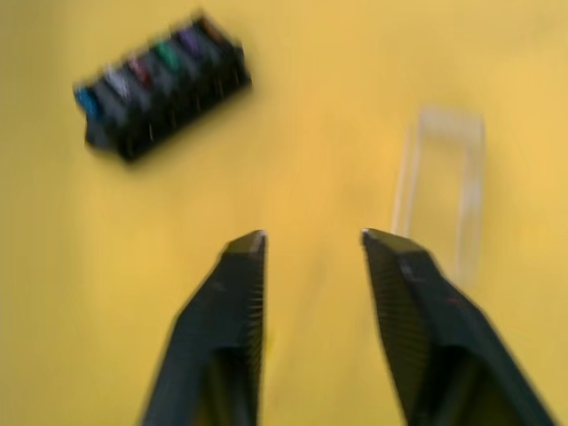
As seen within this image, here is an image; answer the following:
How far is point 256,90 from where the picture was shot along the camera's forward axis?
0.22 metres

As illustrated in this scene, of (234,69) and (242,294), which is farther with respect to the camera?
(234,69)

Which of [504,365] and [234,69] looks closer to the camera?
[504,365]

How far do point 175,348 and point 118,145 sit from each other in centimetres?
15.5

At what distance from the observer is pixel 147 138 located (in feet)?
0.63

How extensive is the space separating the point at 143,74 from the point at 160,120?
1.02 inches

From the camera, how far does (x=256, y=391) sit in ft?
0.23

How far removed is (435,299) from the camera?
6.4 cm

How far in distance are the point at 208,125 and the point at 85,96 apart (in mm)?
67

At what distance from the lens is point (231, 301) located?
0.214ft

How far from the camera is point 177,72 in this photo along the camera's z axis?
0.616 feet

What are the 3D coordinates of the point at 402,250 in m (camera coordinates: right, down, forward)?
(0.026, 0.008, 0.075)

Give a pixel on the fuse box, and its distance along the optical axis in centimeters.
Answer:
(158, 82), 18.5 centimeters

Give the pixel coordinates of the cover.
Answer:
(441, 190)

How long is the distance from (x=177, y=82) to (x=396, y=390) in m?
0.18

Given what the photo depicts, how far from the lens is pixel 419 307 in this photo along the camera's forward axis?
6.3 centimetres

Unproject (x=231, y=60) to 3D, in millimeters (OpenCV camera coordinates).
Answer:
(-30, -86, 194)

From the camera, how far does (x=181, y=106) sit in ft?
0.64
